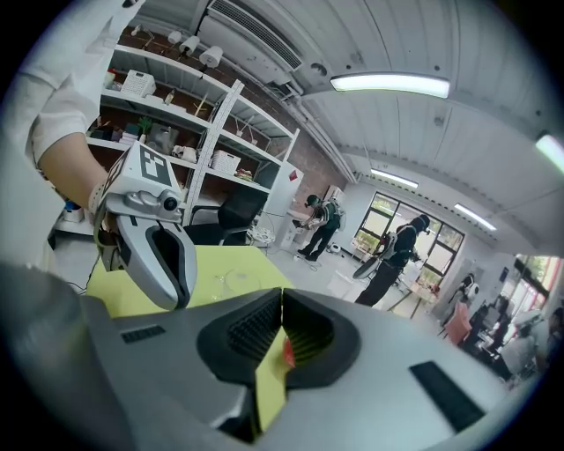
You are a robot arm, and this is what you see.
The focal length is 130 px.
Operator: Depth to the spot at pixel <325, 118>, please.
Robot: 2.21 m
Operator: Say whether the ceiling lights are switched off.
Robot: No, the ceiling lights are on.
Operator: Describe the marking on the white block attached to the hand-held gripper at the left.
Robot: It has a black-and-white square marker pattern like a fiducial tag.
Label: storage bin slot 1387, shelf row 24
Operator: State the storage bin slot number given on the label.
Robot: 1387
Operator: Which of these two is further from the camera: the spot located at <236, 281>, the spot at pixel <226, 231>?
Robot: The spot at pixel <226, 231>
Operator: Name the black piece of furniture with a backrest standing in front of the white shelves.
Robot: An office chair
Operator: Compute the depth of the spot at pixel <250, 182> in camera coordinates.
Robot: 1.54 m
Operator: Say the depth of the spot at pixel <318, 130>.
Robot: 2.21 m
